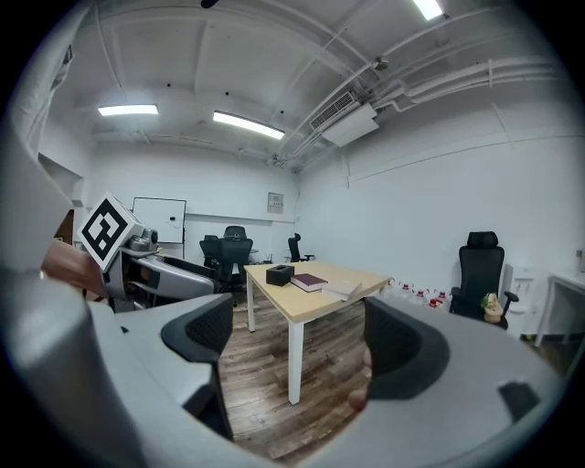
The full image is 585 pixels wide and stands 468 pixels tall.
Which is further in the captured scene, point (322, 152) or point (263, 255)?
point (263, 255)

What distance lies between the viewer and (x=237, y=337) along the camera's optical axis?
113.4 cm

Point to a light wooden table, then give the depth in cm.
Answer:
(319, 306), 58.1 cm

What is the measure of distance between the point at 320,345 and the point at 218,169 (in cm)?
370.5

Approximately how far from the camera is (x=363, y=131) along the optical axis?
5.998 feet

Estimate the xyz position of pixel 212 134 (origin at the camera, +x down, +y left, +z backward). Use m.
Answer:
(-2.086, 1.845, -2.333)

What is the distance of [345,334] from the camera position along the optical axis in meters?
1.263

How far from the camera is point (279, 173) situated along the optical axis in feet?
11.872

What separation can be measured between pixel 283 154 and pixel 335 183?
159.4 centimetres

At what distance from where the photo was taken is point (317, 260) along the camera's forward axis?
3.045 m

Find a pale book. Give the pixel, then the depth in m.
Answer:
[345, 291], 0.659 m

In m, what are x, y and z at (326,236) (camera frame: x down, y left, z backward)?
(0.109, -0.609, -2.845)

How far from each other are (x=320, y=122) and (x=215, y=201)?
2642mm

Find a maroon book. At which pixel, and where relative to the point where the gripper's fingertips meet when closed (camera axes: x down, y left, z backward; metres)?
(310, 281), offset (0.261, -0.086, -0.725)

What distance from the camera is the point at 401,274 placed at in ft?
5.057

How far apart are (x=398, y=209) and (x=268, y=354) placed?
2.275m

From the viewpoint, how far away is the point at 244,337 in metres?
1.153

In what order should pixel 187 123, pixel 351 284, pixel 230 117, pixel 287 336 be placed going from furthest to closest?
pixel 187 123
pixel 230 117
pixel 287 336
pixel 351 284

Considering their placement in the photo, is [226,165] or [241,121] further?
[226,165]

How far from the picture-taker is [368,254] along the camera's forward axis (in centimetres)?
201.1
